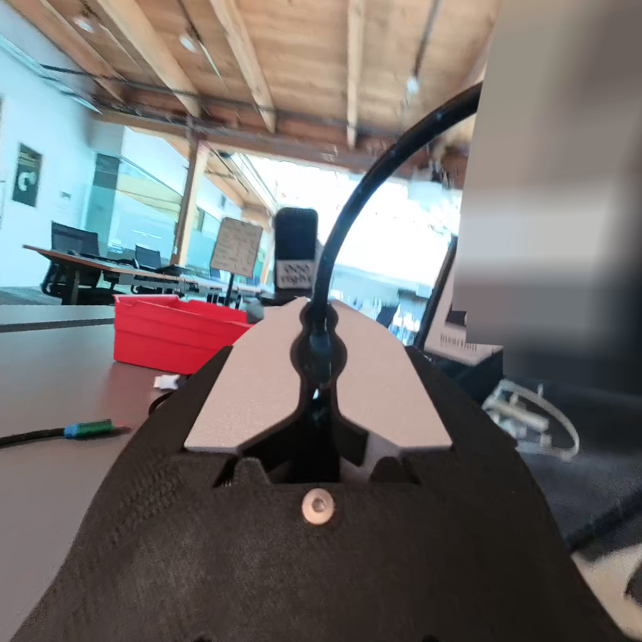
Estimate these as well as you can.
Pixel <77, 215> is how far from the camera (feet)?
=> The camera is 15.3ft from pixel <77, 215>.
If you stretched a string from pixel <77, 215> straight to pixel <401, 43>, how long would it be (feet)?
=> 18.0ft or so.
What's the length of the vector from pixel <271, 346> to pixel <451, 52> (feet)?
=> 12.6ft or so.
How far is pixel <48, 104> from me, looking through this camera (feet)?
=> About 12.7ft.
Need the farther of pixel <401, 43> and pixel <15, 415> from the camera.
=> It's pixel <401, 43>.
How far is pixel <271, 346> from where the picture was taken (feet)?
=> That's 0.3ft.
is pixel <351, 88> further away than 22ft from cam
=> No.
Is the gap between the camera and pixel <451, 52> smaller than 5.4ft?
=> No.
